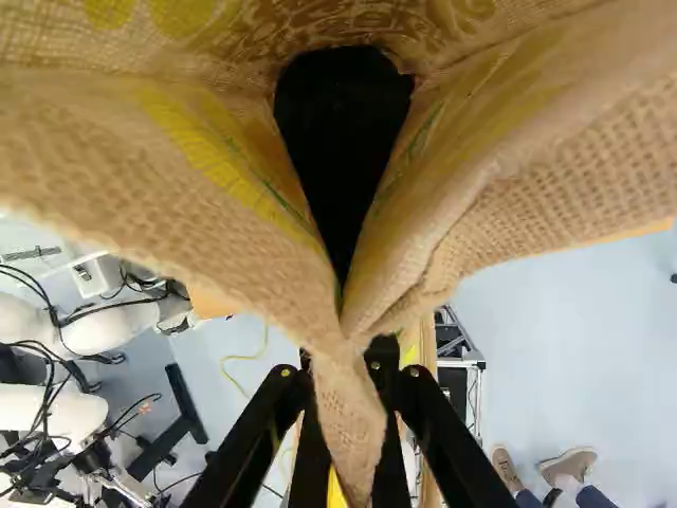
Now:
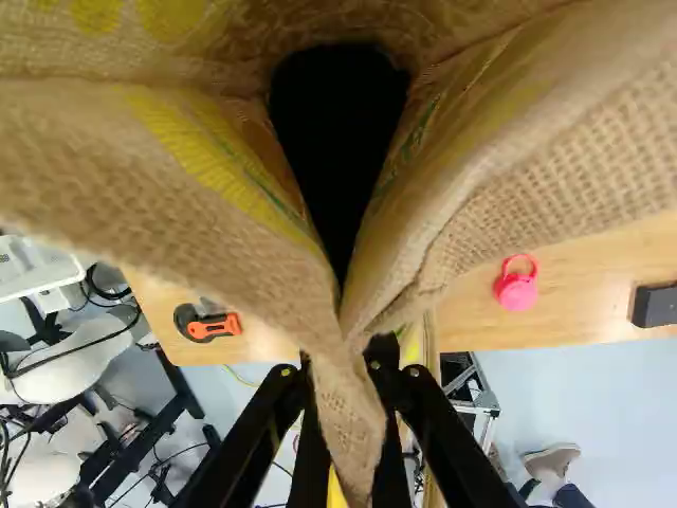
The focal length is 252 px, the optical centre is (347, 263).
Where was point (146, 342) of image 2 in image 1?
[168, 326]
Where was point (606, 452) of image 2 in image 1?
[624, 453]
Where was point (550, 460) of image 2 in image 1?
[567, 466]
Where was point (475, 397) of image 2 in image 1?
[464, 354]
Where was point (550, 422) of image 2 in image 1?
[560, 421]
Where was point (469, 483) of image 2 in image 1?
on the gripper
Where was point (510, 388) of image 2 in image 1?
[513, 385]
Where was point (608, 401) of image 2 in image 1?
[613, 393]
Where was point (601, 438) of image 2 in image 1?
[615, 437]
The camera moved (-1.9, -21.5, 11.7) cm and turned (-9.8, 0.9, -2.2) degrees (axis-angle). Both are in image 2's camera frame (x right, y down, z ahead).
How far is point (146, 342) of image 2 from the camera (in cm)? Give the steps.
In image 1: (168, 326)
Lens distortion: small
With the camera's turn undone = (168, 326) rotated by (9.8, -0.9, 2.2) degrees = (165, 275)
Shift in y = 275 - 342 = -67 px
Pixels from centre = 275 - 263 = 12 px
Depth = (focal length · move down - pixels from centre · move ahead) / shift = (252 · (-21.5) - 12 · 11.7) / (-67) = (-5418 - 140.4) / (-67) = -5558.4 / (-67) = 83.0 cm
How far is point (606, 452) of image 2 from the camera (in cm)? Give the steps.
In image 1: (624, 453)
Lens distortion: too large to triangulate
Depth by eye ≈ 135.0 cm
